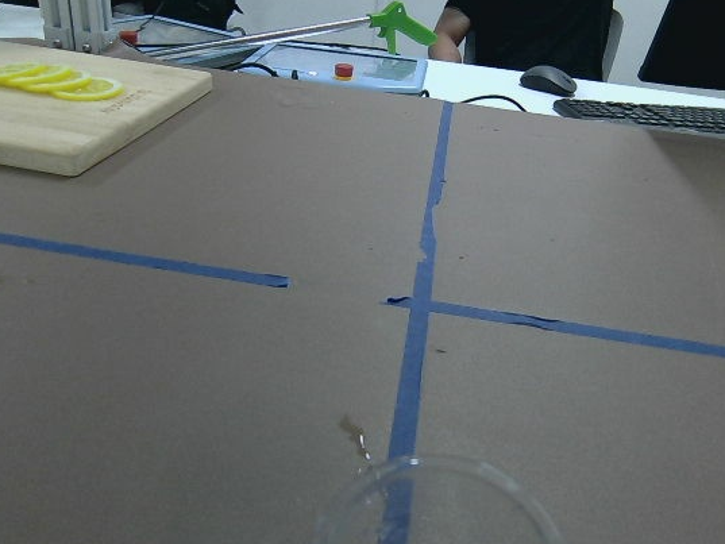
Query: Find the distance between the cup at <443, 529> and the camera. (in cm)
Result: 21.1 centimetres.
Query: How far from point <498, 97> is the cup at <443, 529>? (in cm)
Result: 98.3 centimetres.
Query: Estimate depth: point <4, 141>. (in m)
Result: 0.418 metres.
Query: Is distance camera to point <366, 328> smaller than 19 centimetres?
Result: No.
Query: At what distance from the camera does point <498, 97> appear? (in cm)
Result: 108.8 centimetres.
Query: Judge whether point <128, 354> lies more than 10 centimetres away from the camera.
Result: Yes.
